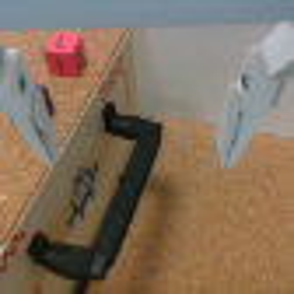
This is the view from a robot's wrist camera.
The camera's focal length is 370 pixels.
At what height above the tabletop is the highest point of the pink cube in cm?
26.2 centimeters.
